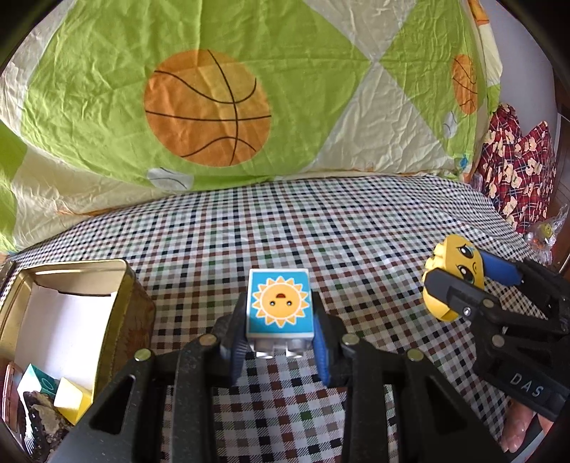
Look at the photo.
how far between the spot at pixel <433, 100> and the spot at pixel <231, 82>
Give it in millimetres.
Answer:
369
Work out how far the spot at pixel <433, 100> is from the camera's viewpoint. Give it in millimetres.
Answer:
270
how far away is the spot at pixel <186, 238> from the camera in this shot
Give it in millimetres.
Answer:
232
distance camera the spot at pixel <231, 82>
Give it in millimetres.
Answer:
198
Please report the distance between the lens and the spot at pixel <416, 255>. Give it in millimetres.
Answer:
209
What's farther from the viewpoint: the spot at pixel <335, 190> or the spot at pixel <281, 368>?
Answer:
spot at pixel <335, 190>
